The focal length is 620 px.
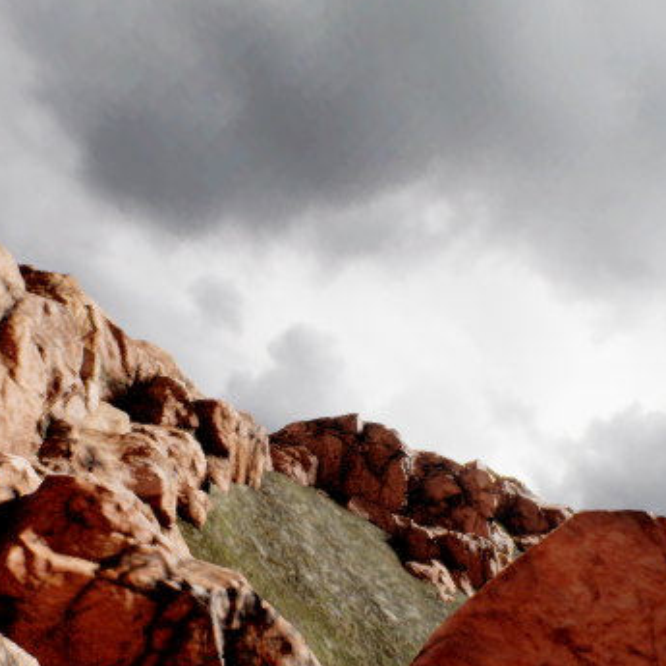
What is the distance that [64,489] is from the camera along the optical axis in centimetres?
1725

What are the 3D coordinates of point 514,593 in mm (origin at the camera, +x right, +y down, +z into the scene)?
(5429, 7872, 17669)

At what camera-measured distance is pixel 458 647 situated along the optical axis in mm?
16537

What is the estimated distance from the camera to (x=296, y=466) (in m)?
62.4

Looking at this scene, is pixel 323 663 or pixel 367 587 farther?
pixel 367 587

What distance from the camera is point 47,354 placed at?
30123 millimetres

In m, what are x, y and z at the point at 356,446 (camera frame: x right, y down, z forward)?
(2.60, 13.51, 69.98)

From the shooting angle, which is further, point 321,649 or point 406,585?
point 406,585

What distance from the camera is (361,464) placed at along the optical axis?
68034mm

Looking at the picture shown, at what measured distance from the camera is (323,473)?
6531 cm

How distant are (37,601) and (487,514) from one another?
6829 cm

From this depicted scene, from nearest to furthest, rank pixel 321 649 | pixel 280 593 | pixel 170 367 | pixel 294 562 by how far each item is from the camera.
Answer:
1. pixel 321 649
2. pixel 280 593
3. pixel 294 562
4. pixel 170 367

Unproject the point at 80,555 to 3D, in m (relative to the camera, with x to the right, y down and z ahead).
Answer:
(-6.89, 6.08, 15.88)

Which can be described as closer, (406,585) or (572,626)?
(572,626)

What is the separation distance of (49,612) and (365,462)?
187 ft

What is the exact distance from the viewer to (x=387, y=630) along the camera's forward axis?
134 ft

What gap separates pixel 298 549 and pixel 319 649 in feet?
38.1

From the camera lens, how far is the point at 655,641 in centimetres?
1618

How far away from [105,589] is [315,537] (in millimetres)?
36113

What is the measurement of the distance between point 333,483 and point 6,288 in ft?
152

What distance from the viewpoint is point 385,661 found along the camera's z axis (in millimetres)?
36305

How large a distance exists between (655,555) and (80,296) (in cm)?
3669

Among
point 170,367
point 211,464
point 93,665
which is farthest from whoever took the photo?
point 170,367
